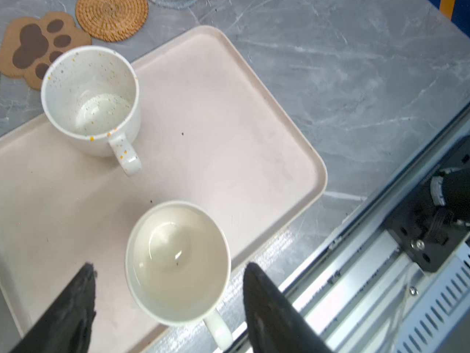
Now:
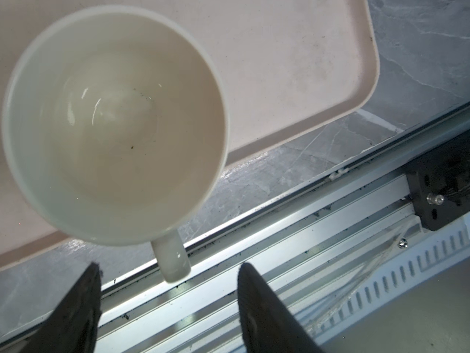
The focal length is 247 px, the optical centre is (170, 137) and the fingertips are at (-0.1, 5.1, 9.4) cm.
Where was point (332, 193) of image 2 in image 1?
[335, 261]
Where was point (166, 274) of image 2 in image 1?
[218, 340]
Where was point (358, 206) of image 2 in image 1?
[362, 266]
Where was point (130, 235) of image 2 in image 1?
[192, 316]
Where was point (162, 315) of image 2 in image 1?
out of view
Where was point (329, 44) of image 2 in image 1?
[286, 157]
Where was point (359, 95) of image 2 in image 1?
[319, 183]
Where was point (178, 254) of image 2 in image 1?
[222, 328]
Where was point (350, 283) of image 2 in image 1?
[385, 342]
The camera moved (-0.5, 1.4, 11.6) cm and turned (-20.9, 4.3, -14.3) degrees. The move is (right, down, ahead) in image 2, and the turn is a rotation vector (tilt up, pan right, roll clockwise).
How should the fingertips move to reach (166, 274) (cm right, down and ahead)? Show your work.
Same point in image 1: (218, 340)
Lens distortion: small, but non-square pixels can throw off triangulation
Depth by eye ≈ 10.9 cm
Right of the camera ≈ -0.2 cm
Down from the camera ≈ 5.6 cm
From the fingertips = (right, down, depth) - fingertips = (-0.2, 5.6, 10.9) - (-0.1, 5.1, 9.4) = (-0.1, 0.5, 1.5) cm
Would the fingertips close on that exact spot? maybe
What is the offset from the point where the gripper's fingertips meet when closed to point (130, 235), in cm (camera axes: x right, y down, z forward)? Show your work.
Same point in image 1: (192, 316)
Lens distortion: small, but non-square pixels can throw off triangulation
Depth by eye ≈ 9.4 cm
Right of the camera ≈ -1.5 cm
Down from the camera ≈ 3.5 cm
From the fingertips = (right, down, depth) - fingertips = (-1.5, 3.5, 9.4) - (-0.1, 5.1, 9.4) = (-1.4, -1.6, 0.0) cm
Would the fingertips close on that exact spot? maybe
